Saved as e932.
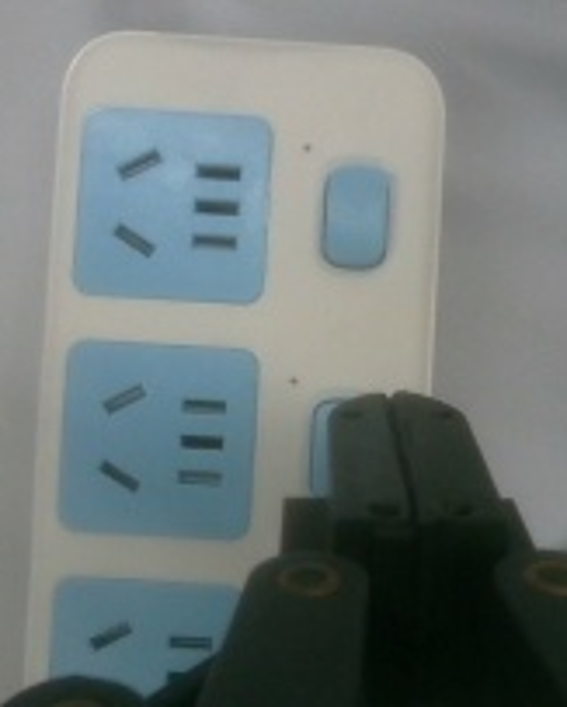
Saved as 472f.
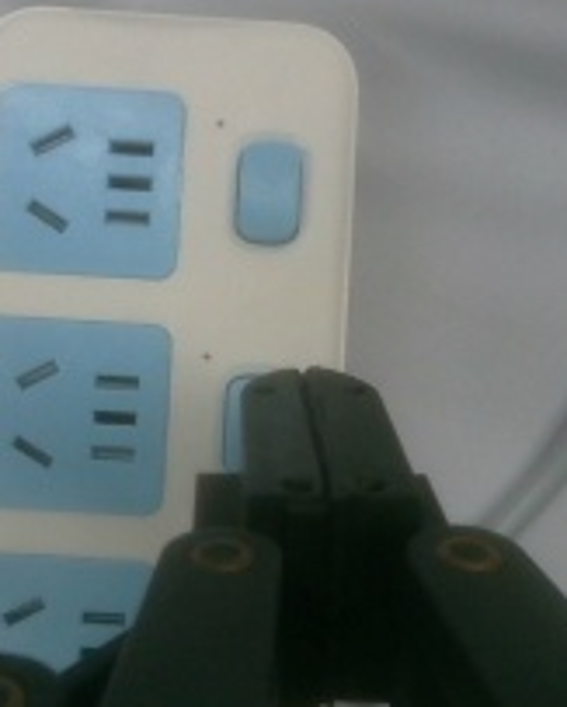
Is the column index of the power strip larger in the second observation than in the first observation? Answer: No
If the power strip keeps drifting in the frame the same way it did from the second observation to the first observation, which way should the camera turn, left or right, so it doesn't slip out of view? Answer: Right
